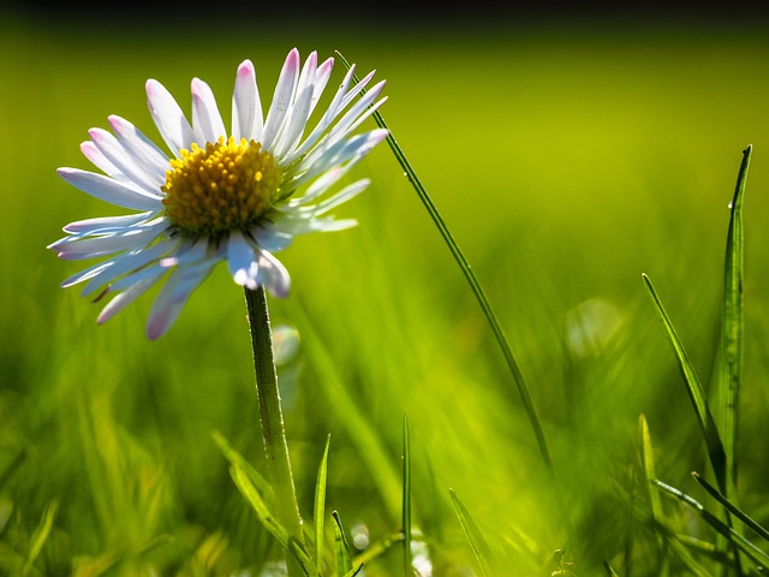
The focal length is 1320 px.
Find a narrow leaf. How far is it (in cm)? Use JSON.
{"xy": [474, 286], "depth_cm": 7.6}
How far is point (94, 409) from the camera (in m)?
0.096
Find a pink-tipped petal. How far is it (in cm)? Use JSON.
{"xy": [281, 99], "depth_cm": 8.0}
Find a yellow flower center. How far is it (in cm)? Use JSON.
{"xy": [220, 186], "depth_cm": 7.9}
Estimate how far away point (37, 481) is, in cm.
9.1
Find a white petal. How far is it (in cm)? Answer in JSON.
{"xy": [107, 244], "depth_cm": 7.8}
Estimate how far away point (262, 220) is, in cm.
7.8
